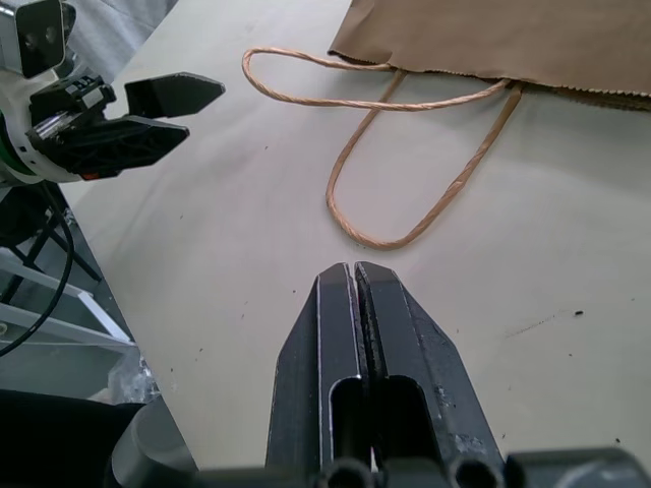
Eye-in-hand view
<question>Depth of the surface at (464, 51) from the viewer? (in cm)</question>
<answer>19.4</answer>
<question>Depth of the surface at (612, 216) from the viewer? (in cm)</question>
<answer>13.0</answer>
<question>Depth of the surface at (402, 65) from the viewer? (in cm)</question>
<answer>22.2</answer>
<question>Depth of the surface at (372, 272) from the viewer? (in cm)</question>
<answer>8.6</answer>
